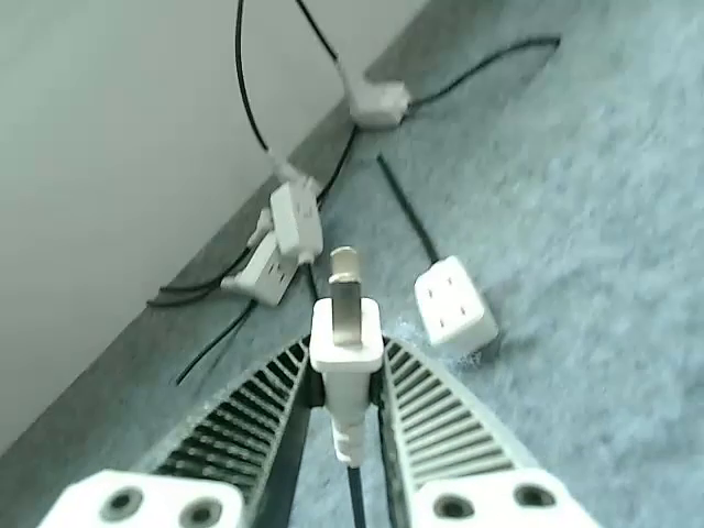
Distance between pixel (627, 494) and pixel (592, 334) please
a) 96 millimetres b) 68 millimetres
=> b
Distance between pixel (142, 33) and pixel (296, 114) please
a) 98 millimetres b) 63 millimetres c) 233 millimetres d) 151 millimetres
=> d
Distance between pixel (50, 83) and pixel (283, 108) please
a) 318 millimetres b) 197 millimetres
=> b
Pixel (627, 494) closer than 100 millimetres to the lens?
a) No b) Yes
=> a
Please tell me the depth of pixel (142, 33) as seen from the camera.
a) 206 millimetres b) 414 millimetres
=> b
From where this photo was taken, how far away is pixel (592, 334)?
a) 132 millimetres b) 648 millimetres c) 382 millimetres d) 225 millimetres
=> d
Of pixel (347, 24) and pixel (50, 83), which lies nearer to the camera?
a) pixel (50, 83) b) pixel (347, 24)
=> a
